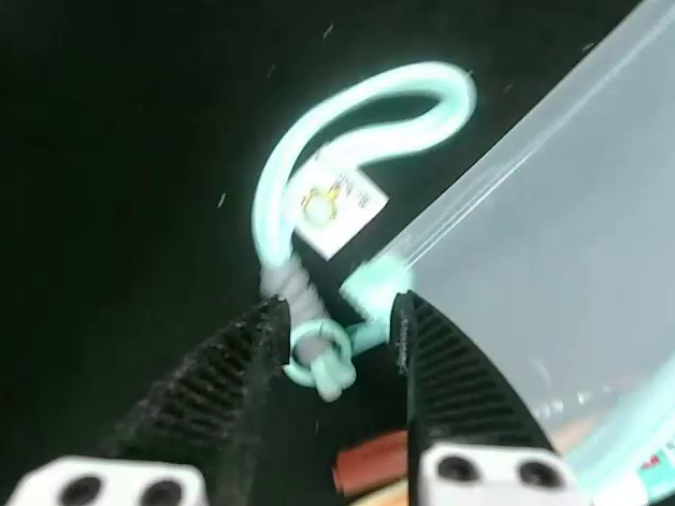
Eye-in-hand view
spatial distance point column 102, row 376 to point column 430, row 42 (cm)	16.2
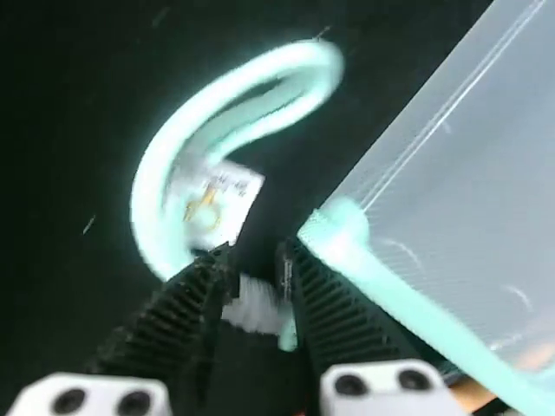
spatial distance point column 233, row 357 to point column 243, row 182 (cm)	6.9
